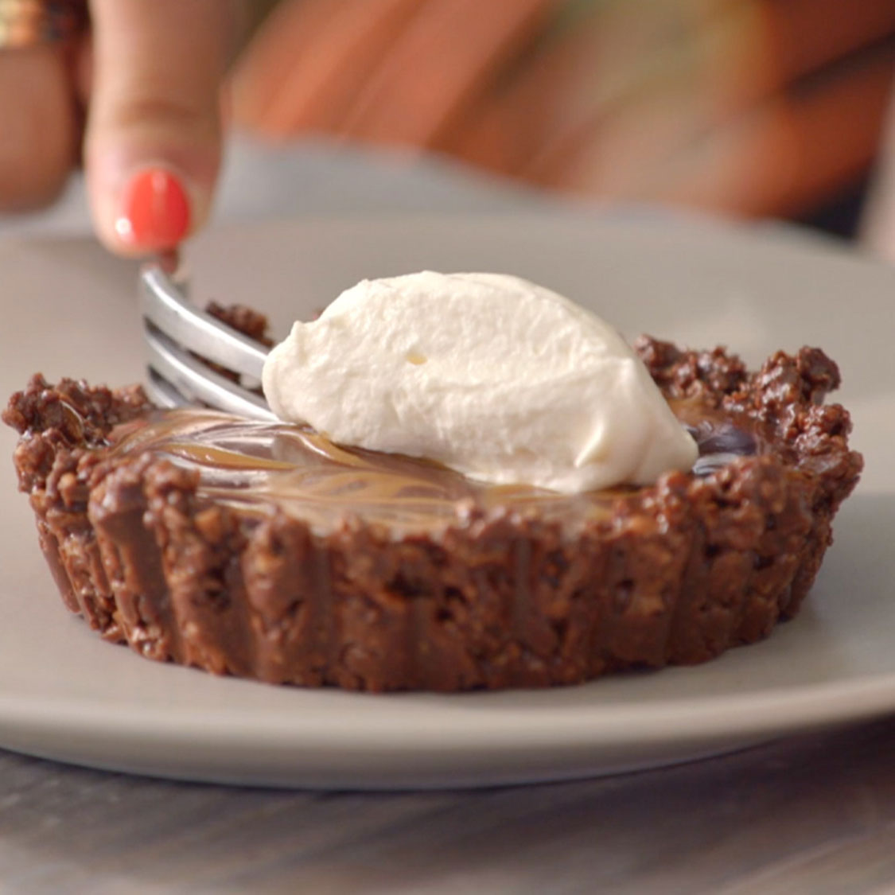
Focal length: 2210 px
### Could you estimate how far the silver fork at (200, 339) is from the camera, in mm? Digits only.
319

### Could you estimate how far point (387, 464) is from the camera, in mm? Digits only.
274

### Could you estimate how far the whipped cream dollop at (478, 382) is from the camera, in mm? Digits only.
271

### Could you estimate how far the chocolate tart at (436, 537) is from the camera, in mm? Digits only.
250

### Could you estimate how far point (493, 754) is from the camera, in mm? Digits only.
236

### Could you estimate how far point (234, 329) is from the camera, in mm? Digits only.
321

